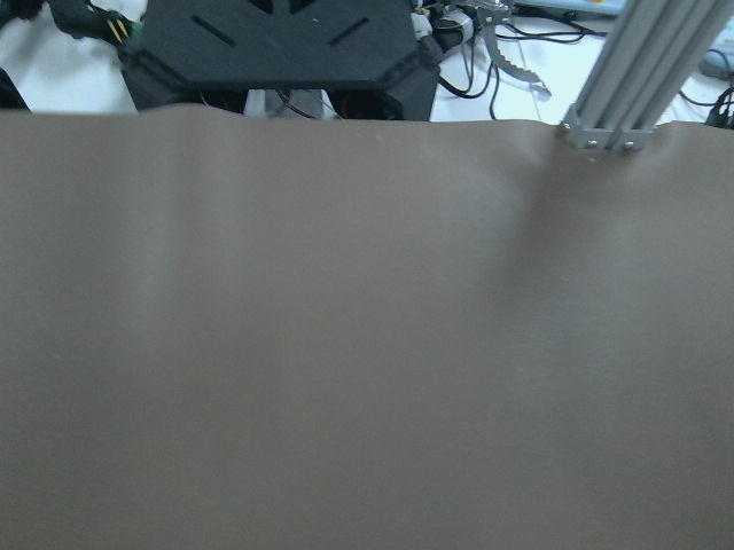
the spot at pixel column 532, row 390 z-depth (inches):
14.5
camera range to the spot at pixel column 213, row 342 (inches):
15.4
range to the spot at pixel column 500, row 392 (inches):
14.5
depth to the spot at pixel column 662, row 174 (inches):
17.9
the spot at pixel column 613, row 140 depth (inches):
18.2
